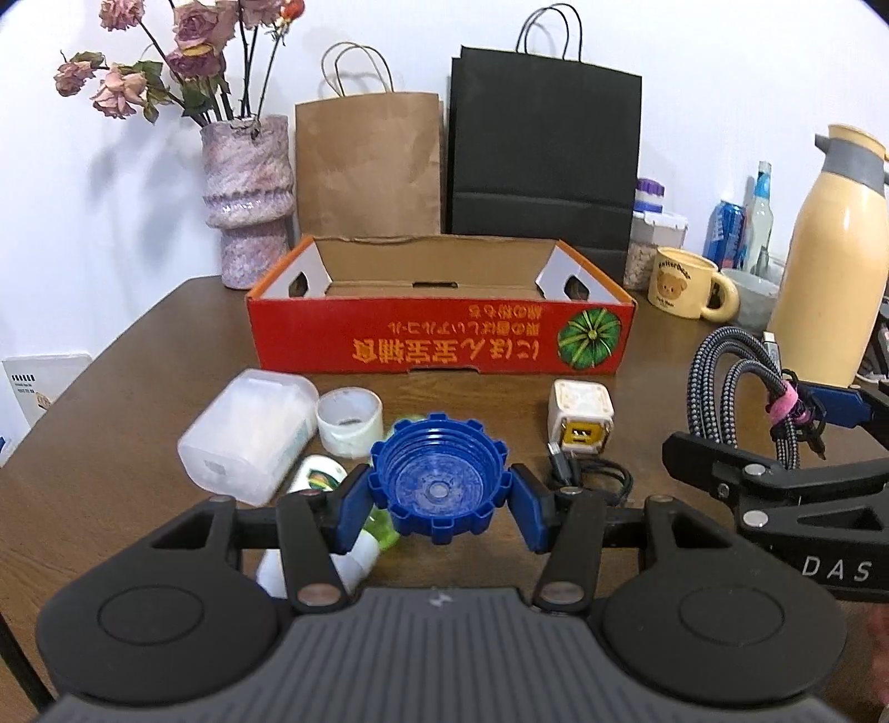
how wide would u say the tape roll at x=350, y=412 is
About 0.041 m.
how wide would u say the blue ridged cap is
About 0.049 m.
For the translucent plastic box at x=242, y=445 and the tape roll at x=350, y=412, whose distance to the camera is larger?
The tape roll.
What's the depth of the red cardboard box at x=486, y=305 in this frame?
About 0.319 m.
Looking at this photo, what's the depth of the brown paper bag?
About 0.499 m.
